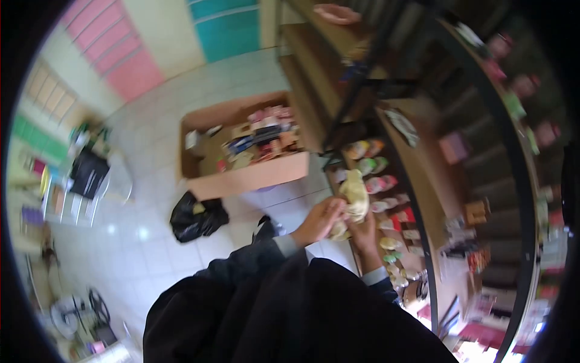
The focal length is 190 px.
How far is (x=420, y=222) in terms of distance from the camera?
52.0 cm

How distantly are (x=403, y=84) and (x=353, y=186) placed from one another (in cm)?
56.6

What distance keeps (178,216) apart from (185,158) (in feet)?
2.203

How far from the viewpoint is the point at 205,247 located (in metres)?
1.200

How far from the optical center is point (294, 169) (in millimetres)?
834

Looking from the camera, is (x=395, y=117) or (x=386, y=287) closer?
(x=386, y=287)

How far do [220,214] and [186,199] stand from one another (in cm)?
27.6

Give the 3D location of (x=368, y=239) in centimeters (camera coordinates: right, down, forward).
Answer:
(16.8, 11.3, 37.0)

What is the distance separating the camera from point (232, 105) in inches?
30.82

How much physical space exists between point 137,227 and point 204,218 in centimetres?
69.1

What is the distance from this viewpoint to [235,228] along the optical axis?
127.4 centimetres

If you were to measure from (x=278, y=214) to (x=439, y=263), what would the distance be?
3.465 ft

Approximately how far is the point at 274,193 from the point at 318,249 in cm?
51.6

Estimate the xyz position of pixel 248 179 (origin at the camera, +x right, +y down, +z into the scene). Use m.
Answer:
(-0.189, -0.036, 0.810)

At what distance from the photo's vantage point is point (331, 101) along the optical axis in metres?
1.029

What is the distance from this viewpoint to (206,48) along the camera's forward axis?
134.9 cm

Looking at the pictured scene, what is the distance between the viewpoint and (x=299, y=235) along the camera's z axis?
0.348 metres

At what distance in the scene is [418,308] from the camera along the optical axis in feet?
2.333

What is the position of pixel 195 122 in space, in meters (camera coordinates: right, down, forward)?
(-0.466, -0.315, 0.776)

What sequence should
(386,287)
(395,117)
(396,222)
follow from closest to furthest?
(386,287) → (395,117) → (396,222)

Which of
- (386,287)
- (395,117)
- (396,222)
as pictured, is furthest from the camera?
(396,222)

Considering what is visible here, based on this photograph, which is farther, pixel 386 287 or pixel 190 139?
pixel 190 139
